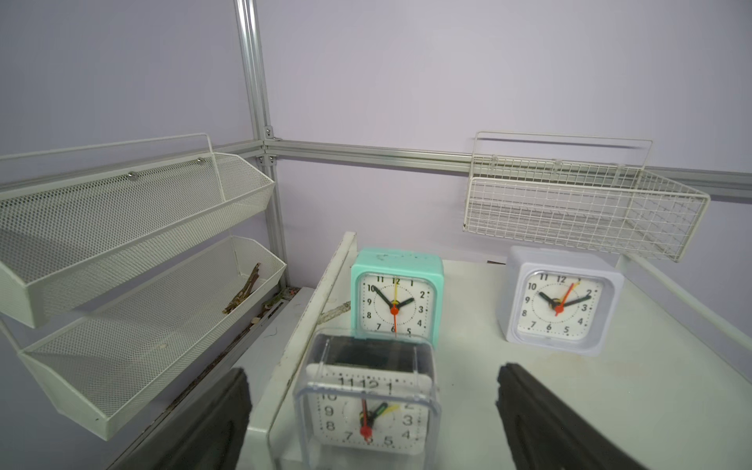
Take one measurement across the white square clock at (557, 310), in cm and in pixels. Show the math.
Actual span ≈ 6.5 cm
Edges: (551, 348), (568, 251)
Span in the image = √((568 - 551)² + (348 - 251)²) = 98 px
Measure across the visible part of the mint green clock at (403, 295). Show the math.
Actual span ≈ 5.9 cm
Edges: (351, 287), (442, 301)
Span in the image = √((442 - 351)² + (301 - 287)²) = 92 px
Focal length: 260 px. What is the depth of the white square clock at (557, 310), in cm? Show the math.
Depth = focal length × actual span / span in the image = 260 × 6.5 / 98 = 17.2 cm
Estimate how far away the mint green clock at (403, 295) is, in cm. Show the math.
Depth = focal length × actual span / span in the image = 260 × 5.9 / 92 = 16.7 cm
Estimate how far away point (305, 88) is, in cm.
57.9
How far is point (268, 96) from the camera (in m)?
0.617
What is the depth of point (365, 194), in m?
0.628
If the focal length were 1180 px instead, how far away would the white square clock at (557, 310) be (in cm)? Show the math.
Depth = focal length × actual span / span in the image = 1180 × 6.5 / 98 = 78.3 cm
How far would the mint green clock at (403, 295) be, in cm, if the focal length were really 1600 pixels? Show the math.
Depth = focal length × actual span / span in the image = 1600 × 5.9 / 92 = 102.6 cm
